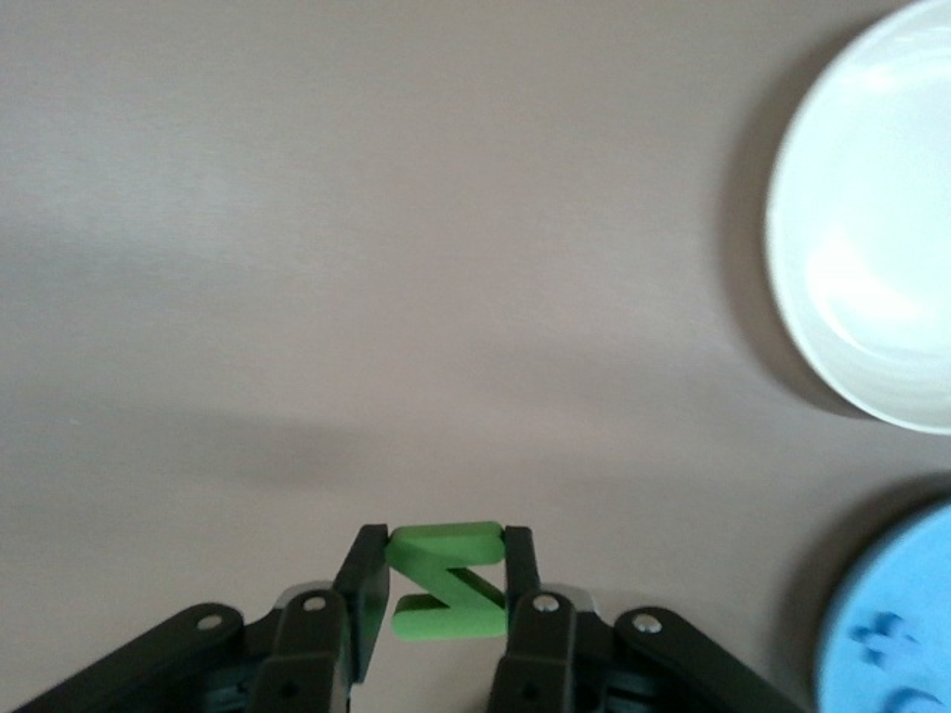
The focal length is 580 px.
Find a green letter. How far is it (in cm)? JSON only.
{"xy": [446, 581], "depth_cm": 14.9}
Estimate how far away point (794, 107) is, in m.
0.271
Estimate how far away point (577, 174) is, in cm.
26.8
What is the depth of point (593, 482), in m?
0.288
